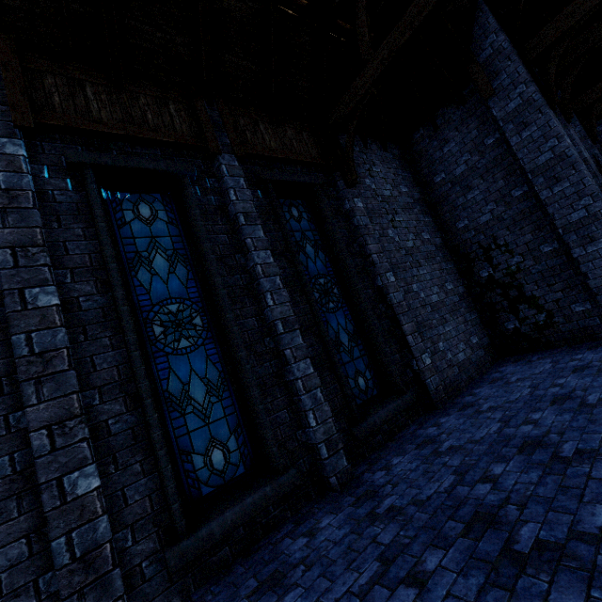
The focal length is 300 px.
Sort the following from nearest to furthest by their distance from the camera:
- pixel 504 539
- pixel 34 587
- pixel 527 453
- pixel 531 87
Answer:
pixel 504 539 < pixel 34 587 < pixel 527 453 < pixel 531 87

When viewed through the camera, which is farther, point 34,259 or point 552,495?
point 34,259

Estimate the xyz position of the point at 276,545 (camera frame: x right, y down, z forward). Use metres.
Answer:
(-0.30, 2.92, 3.60)

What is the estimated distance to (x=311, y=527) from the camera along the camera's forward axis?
3.69 meters

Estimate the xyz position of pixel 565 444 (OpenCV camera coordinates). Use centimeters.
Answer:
(304, 165, 345)

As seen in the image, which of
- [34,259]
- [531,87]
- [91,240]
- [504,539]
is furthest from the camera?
[531,87]

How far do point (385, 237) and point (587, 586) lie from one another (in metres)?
6.43

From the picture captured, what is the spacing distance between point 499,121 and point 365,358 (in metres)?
6.69

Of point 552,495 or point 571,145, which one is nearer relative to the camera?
point 552,495

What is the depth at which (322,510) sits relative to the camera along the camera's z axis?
3990mm

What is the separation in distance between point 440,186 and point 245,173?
6.12 m

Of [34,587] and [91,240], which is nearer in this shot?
[34,587]

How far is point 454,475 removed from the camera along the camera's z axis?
12.0ft

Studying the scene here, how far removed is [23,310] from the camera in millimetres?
3121

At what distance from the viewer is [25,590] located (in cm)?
268

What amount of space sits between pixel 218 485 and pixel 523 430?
4.19m

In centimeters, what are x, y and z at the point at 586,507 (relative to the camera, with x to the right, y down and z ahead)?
(237, 172, 250)

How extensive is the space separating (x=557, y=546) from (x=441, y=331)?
5.37 meters

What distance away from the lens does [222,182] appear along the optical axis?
529 cm

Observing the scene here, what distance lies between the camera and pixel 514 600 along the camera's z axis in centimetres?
199

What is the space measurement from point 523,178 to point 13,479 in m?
10.5

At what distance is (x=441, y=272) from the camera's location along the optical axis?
27.2 ft

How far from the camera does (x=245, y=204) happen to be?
5234 mm
